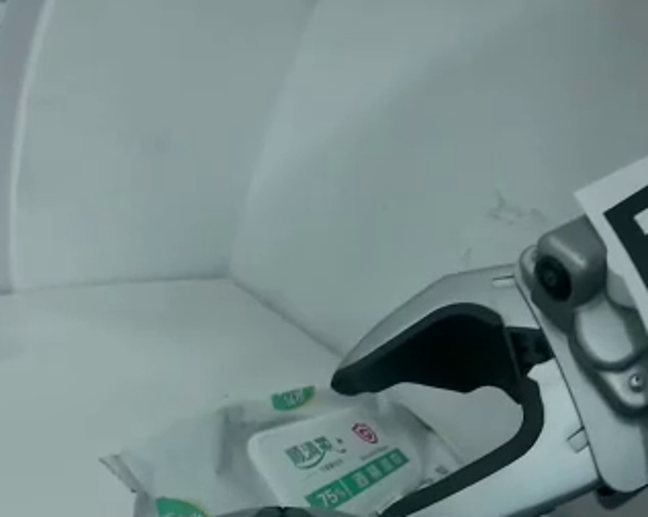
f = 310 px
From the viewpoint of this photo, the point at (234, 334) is 307 mm away.
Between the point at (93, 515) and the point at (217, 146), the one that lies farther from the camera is the point at (217, 146).
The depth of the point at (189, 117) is 343 mm.
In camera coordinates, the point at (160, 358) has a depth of 224 mm.
